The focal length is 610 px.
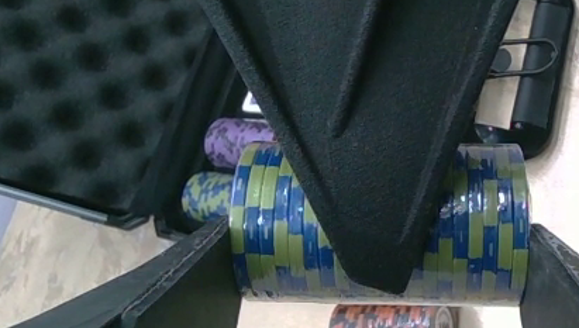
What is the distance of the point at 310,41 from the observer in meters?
0.117

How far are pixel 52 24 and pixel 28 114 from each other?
7.4 cm

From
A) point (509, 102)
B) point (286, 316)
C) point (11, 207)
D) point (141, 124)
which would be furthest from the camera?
point (11, 207)

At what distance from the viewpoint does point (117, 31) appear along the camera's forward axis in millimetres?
522

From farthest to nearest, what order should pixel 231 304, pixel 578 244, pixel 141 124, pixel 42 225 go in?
pixel 42 225
pixel 141 124
pixel 578 244
pixel 231 304

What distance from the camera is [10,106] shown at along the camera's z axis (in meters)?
0.498

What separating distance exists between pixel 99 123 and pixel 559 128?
34.5 cm

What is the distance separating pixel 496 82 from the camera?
0.381 metres

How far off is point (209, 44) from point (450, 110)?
412mm

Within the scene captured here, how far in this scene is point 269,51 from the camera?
0.120m

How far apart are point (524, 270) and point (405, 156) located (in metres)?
0.039

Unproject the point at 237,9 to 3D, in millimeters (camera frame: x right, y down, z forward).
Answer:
(-9, -30, 118)

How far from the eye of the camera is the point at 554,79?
35.4 centimetres

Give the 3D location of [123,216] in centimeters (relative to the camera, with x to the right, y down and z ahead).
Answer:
(-11.8, 3.7, 48.2)

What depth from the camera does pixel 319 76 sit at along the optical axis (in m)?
0.119

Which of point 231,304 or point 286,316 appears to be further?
point 286,316

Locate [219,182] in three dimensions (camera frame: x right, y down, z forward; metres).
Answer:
(-0.048, 0.013, 0.461)

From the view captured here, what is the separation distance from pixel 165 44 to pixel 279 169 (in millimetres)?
408

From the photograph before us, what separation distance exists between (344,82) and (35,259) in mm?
592

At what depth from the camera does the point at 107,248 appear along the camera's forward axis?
0.587 meters

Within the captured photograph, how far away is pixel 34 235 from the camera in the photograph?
662 millimetres

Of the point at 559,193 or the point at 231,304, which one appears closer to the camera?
the point at 231,304

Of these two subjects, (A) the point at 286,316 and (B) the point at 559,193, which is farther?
(A) the point at 286,316
